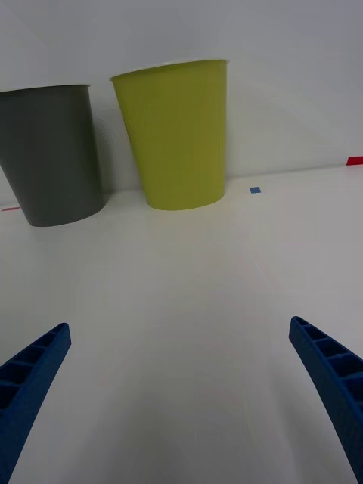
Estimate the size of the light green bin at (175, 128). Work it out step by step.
True size ≈ 22.5 cm
Edge pixels: (167, 65), (187, 208)
Size in pixels = √((187 − 167)² + (208 − 65)²) = 144 px
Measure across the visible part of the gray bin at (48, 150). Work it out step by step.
True size ≈ 22.9 cm
Edge pixels: (38, 87), (58, 224)
Size in pixels = √((58 − 38)² + (224 − 87)²) = 138 px
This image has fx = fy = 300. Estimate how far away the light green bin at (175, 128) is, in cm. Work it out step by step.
Depth = focal length × true size / size in pixels = 300 × 22.5 / 144 = 46.9 cm
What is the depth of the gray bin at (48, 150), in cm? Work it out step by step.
Depth = focal length × true size / size in pixels = 300 × 22.9 / 138 = 49.8 cm
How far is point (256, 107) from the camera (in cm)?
61.1
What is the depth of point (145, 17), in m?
0.544
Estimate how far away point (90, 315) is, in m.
0.298
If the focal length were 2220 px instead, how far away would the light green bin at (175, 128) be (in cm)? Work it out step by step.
Depth = focal length × true size / size in pixels = 2220 × 22.5 / 144 = 346.9 cm
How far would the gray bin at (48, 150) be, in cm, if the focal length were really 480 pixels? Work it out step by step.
Depth = focal length × true size / size in pixels = 480 × 22.9 / 138 = 79.7 cm
